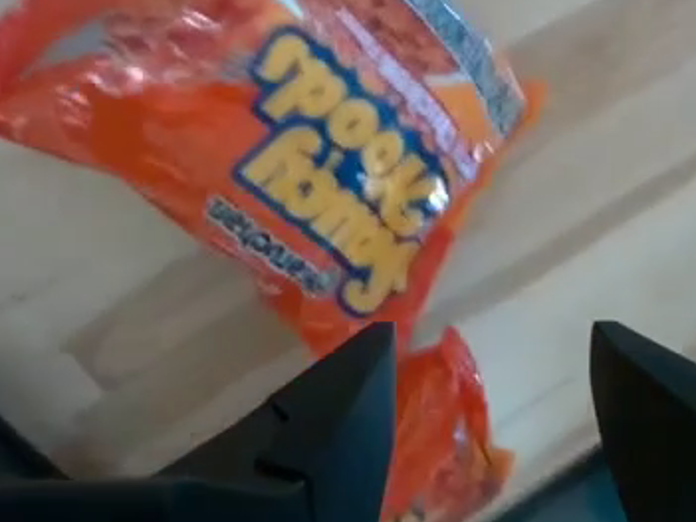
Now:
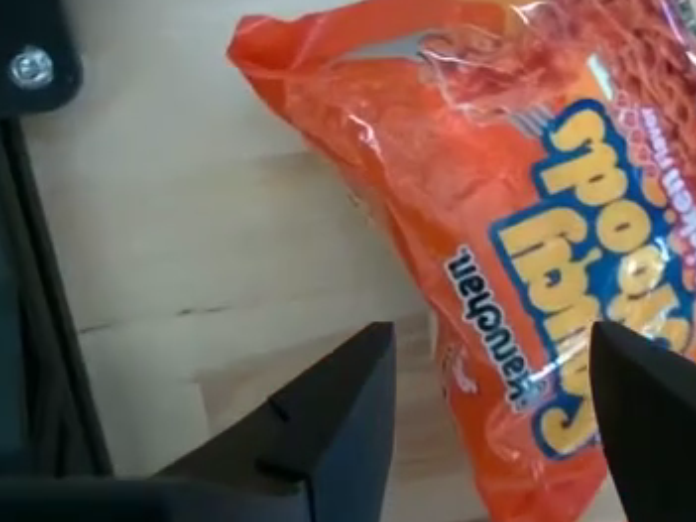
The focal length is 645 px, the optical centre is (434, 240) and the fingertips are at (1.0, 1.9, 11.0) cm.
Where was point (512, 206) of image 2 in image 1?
[245, 145]
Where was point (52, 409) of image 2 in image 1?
out of view
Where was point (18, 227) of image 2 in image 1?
out of view
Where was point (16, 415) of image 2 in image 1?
out of view
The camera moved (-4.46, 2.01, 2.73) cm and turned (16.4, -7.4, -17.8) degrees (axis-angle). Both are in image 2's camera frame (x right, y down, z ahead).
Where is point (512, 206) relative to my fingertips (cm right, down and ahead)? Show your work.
In image 1: (245, 145)
Lens distortion: small
Without the rotation = (245, 145) rotated by (-16.4, 7.4, 17.8) degrees = (342, 289)
Parallax in x = 342 - 512 = -170 px
Pixels from centre = 342 - 434 = -92 px
Depth = (focal length × move right - pixels from centre × move ahead) / parallax = (645 × (-4.46) - (-92) × 2.73) / (-170) = (-2876.7 - (-251.16)) / (-170) = -2625.54 / (-170) = 15.4 cm
Right of the camera = (x - centre x) × depth / focal length = (512 - 434) × 15.4 / 645 = 1.9 cm
Down from the camera = (y - centre y) × depth / focal length = (206 - 240) × 15.4 / 645 = -0.8 cm
Offset = (right, down, depth) - fingertips = (1.9, -0.8, 15.4) - (1.0, 1.9, 11.0) = (0.9, -2.7, 4.4) cm
Between the fingers? no
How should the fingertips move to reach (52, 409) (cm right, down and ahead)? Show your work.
In image 1: out of view, so can't triangulate
Depth ≈ 16.8 cm
Right of the camera ≈ -10.1 cm
Down from the camera ≈ 4.5 cm
Offset = (right, down, depth) - fingertips = (-10.1, 4.5, 16.8) - (1.0, 1.9, 11.0) = (-11.1, 2.6, 5.8) cm
Between the fingers? no
